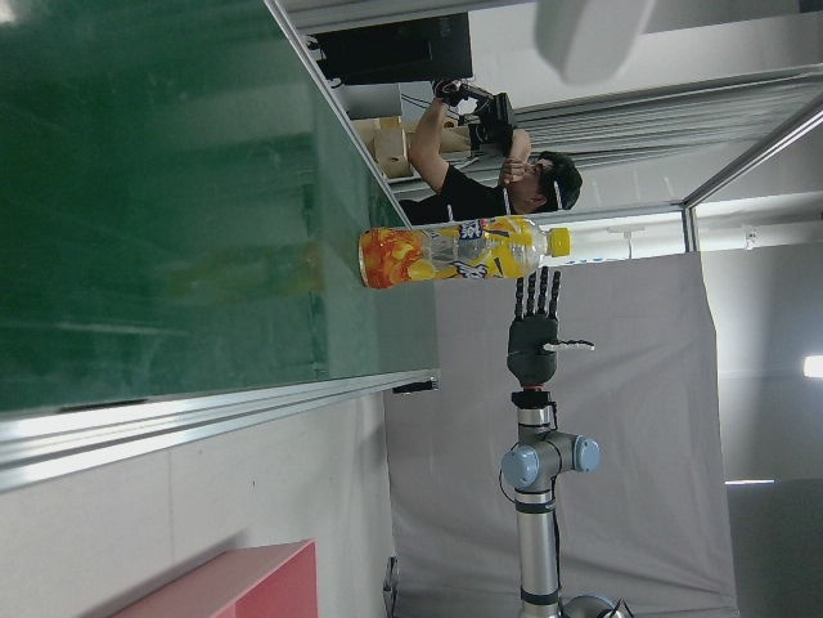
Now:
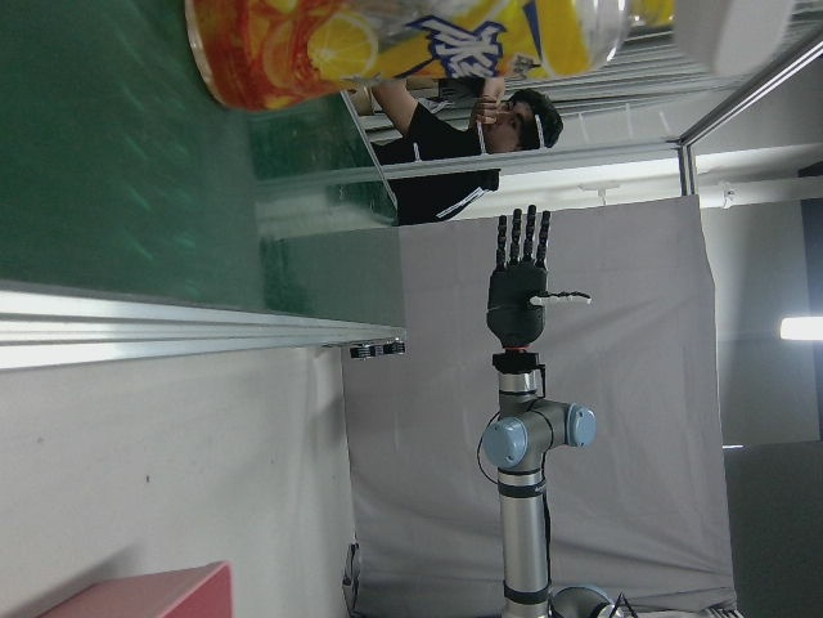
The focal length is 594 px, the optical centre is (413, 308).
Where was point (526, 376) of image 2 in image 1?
[541, 411]
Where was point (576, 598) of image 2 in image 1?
[585, 604]
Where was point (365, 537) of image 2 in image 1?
[403, 551]
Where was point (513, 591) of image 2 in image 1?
[528, 594]
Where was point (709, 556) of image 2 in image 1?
[713, 578]
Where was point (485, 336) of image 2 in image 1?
[506, 376]
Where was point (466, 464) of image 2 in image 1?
[492, 488]
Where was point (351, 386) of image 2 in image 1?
[391, 417]
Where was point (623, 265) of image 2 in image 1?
[632, 313]
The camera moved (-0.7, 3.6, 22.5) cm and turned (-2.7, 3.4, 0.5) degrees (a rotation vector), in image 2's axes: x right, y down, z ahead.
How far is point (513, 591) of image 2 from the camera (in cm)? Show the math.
In image 1: (528, 594)
Lens distortion: small
Without the rotation = (528, 594) rotated by (2.7, -3.4, -0.5) degrees = (492, 557)
Parallax in y = 557 - 591 = -34 px
Pixels from centre = 557 - 308 = 249 px
Depth = (focal length * move down - pixels from centre * move ahead) / parallax = (594 * 3.6 - 249 * 22.5) / (-34) = (2138.4 - 5602.5) / (-34) = -3464.1 / (-34) = 101.9 cm
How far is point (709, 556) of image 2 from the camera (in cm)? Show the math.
In image 1: (713, 578)
Lens distortion: small
Without the rotation = (713, 578) rotated by (2.7, -3.4, -0.5) degrees = (667, 536)
Parallax in x = 667 - 709 = -42 px
Pixels from centre = 667 - 413 = 254 px
Depth = (focal length * move right - pixels from centre * move ahead) / parallax = (594 * (-0.7) - 254 * 22.5) / (-42) = (-415.8 - 5715) / (-42) = -6130.8 / (-42) = 146.0 cm
